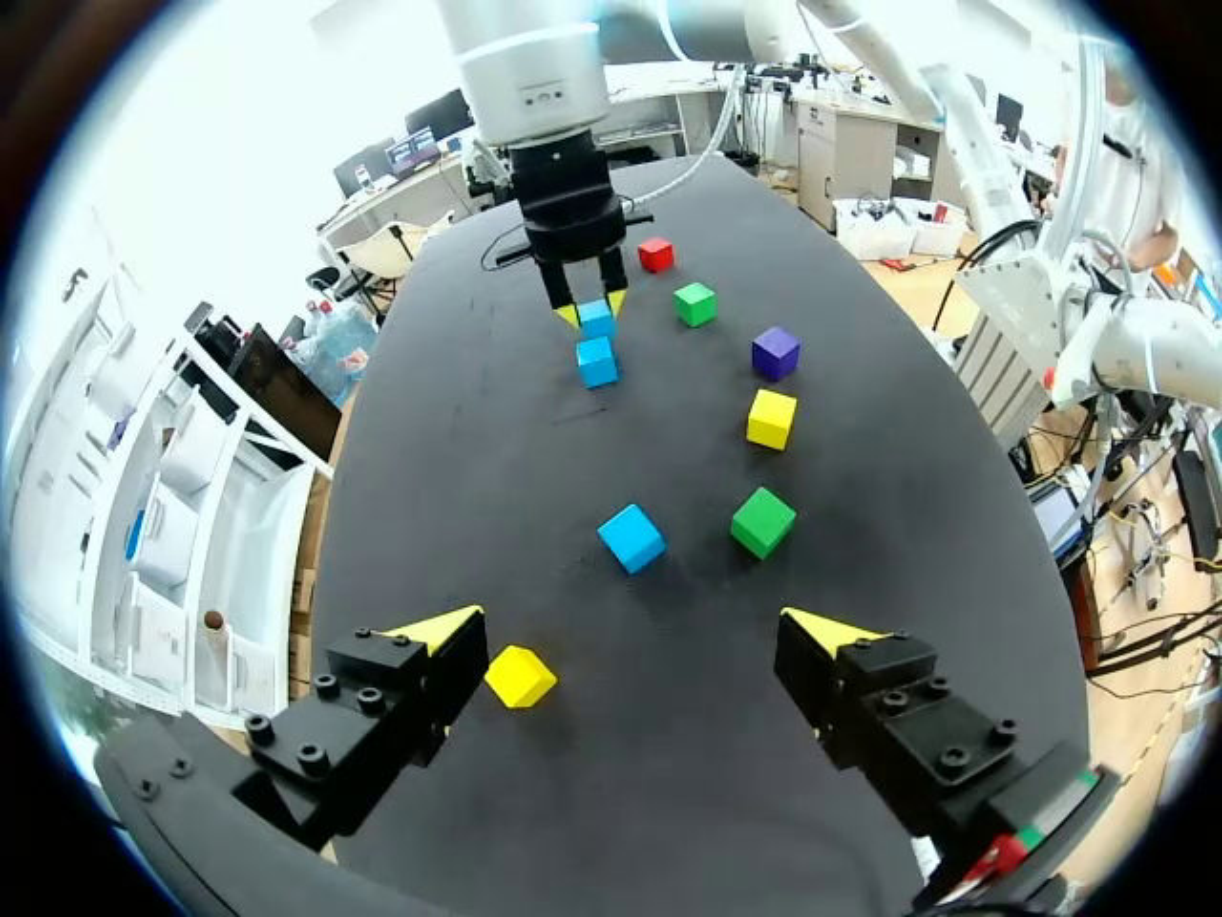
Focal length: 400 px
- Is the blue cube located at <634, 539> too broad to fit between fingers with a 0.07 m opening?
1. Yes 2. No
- 2
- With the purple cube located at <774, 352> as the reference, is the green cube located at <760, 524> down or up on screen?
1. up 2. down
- 2
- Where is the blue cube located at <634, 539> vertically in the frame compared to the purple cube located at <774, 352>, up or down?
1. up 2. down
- 2
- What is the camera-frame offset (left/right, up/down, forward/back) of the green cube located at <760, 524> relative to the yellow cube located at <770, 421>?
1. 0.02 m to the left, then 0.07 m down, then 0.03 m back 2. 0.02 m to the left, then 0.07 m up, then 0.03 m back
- 1
